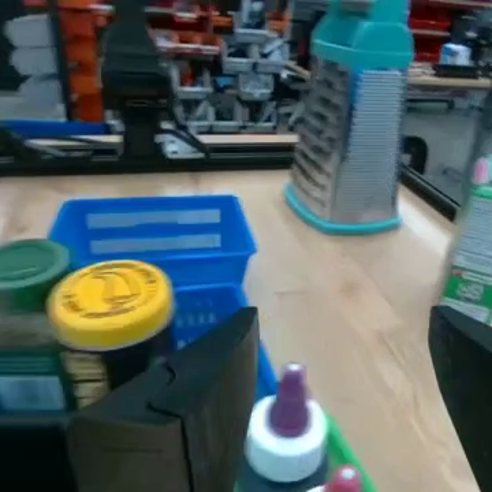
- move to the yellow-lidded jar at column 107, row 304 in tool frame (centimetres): left: 9 / down: 3 / forward: 7
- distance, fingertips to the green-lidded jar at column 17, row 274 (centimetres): 16
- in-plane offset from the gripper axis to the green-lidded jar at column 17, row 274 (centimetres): left: 14 / down: 2
